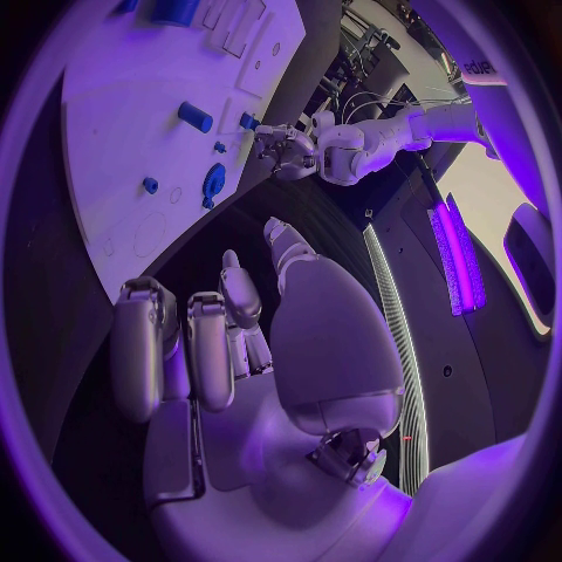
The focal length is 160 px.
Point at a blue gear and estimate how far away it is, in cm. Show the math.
Position in the image: (216, 178)
Edge pixels: (203, 205), (222, 165)
Size in the image = √((222 - 203)² + (205 - 165)²) = 44 px
True size ≈ 7.6 cm
Distance from the camera = focal length × true size / size in the image = 160 × 7.6 / 44 = 27.6 cm
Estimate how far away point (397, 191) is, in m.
2.51
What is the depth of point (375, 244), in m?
2.63
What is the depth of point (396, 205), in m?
2.42
